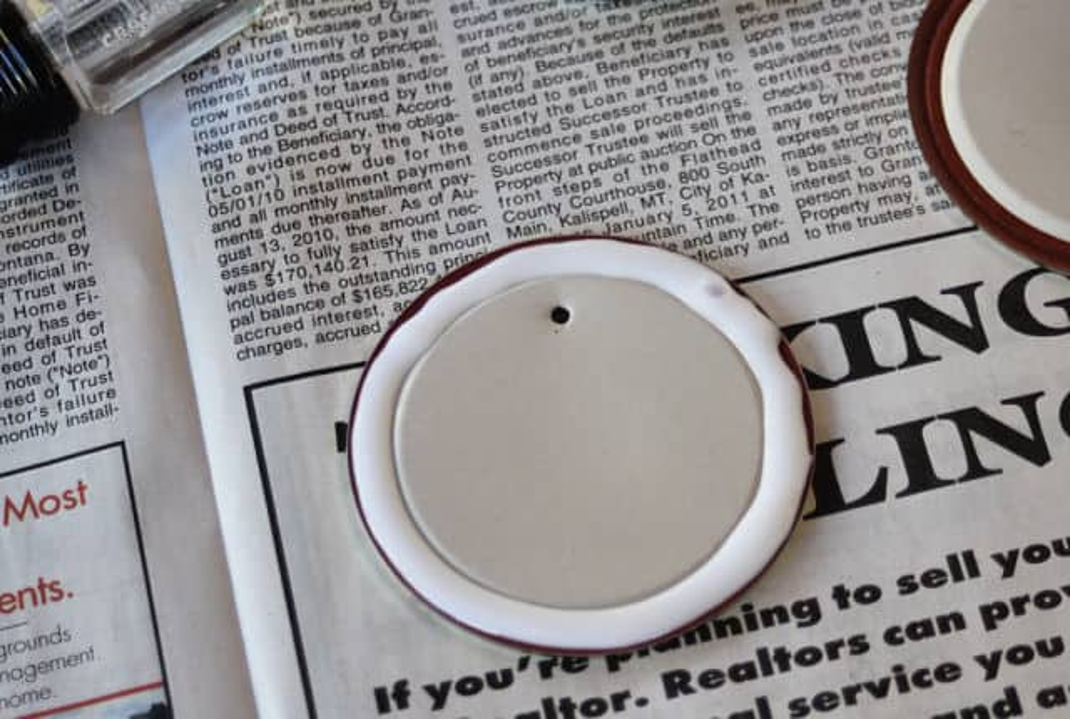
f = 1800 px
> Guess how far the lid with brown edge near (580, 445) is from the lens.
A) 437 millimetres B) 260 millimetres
B
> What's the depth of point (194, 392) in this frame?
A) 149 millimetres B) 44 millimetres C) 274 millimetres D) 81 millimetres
C
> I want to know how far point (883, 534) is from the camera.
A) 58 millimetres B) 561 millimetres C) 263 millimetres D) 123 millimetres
C
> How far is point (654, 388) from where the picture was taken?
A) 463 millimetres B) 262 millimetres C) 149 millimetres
B
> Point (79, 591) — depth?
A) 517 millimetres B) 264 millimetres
B
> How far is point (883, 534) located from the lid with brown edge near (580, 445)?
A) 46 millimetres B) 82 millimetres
A
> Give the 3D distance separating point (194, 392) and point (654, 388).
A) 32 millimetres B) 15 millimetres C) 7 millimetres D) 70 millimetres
D
